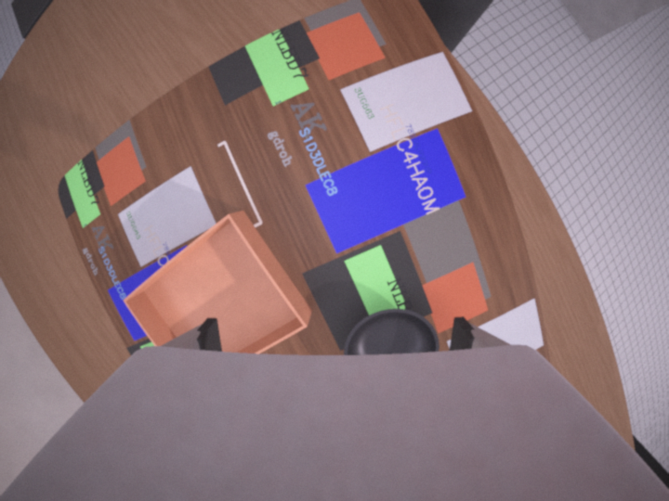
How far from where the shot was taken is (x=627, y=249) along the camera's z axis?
3.300 ft

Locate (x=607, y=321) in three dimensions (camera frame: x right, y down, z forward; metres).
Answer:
(1.196, 0.312, 1.071)

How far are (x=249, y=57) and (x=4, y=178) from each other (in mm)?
378

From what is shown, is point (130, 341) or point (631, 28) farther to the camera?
point (631, 28)

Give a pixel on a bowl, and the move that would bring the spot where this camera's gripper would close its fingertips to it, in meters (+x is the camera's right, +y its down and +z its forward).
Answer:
[392, 334], offset (0.051, 0.035, 0.144)

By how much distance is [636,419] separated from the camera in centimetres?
118.1

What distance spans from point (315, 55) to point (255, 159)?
4.02 inches

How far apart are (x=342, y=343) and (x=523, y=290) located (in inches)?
6.97

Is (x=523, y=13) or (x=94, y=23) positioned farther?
(x=523, y=13)

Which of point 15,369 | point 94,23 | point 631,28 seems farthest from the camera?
point 631,28

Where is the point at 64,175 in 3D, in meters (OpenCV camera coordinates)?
(-0.297, -0.082, 0.270)

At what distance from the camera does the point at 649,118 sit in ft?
2.904

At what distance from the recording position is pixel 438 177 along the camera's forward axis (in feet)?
0.843

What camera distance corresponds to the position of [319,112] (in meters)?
0.251

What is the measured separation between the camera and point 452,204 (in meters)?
0.261

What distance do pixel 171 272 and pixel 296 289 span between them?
12.0cm

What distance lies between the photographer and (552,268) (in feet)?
0.876

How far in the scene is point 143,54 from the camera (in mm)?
244

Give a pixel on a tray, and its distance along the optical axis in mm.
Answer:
(222, 291), 281 mm
